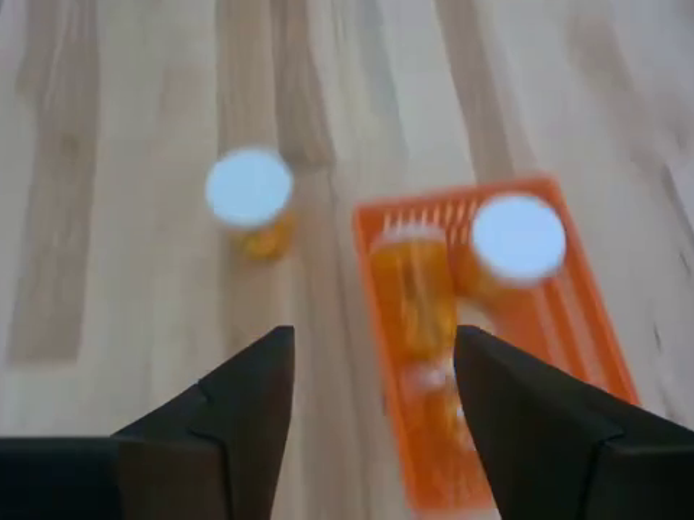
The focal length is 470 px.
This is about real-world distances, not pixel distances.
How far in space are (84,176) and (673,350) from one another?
15.50 inches

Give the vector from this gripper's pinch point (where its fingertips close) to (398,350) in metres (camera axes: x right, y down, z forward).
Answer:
(0.022, 0.032, 0.158)

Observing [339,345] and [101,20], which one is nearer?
[339,345]

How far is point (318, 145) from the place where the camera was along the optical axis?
329 millimetres

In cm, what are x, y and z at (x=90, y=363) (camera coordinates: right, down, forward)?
(-15.5, 6.2, 27.6)

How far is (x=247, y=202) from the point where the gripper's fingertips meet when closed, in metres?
0.150

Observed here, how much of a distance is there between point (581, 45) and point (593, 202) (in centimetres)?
13.4

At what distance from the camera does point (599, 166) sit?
323mm

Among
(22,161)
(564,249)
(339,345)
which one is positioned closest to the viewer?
(564,249)

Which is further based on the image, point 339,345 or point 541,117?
point 541,117

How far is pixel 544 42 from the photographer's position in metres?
0.360

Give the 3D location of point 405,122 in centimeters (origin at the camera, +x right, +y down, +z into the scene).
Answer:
(4.1, -9.8, 33.5)

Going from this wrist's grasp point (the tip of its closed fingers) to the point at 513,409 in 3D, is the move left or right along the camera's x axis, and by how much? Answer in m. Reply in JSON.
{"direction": "right", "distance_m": 0.021}

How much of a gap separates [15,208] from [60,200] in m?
0.031

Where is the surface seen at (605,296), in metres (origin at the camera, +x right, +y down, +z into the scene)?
(0.158, 0.023, 0.291)

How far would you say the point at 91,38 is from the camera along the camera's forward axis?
36.3cm

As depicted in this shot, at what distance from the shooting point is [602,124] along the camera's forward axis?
334 millimetres

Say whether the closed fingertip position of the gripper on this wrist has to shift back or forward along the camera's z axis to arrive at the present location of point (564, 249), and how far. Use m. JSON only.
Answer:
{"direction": "forward", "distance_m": 0.118}

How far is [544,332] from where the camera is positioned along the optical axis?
270 mm

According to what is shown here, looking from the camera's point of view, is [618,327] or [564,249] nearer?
[564,249]

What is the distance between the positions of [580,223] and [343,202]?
0.508ft

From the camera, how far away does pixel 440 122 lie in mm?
335

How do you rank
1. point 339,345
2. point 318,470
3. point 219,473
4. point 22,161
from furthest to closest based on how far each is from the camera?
point 22,161 → point 339,345 → point 318,470 → point 219,473

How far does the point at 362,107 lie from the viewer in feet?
1.114

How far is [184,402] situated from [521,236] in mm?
197

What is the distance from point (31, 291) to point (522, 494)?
0.316 m

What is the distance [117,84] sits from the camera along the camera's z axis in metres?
0.347
